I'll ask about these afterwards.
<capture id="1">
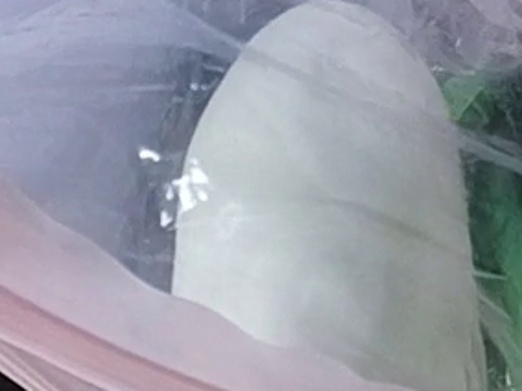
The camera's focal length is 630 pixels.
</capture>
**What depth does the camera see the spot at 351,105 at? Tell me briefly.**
It's roughly 96mm from the lens.

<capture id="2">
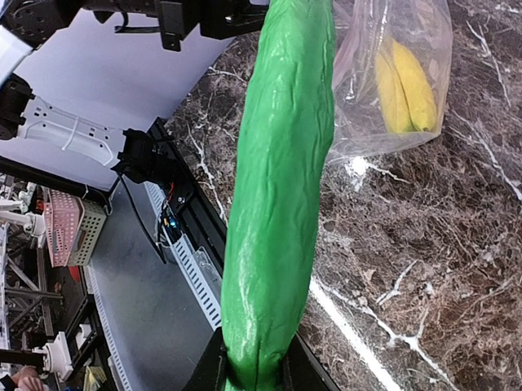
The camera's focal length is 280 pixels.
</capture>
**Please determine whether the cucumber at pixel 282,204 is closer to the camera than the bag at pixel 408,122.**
Yes.

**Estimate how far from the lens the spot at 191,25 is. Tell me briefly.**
166mm from the camera.

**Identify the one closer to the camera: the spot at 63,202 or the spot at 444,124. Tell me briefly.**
That would be the spot at 444,124.

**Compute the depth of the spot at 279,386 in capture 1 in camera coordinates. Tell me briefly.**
That's 80mm.

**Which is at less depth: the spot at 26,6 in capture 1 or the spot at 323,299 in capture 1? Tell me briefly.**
It looks like the spot at 323,299 in capture 1 is nearer.

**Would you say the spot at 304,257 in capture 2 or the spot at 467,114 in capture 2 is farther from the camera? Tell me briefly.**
Looks like the spot at 467,114 in capture 2.

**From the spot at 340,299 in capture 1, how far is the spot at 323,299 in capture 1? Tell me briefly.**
About 2mm.

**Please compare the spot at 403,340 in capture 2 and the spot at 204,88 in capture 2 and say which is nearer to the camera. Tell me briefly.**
The spot at 403,340 in capture 2, it seems.

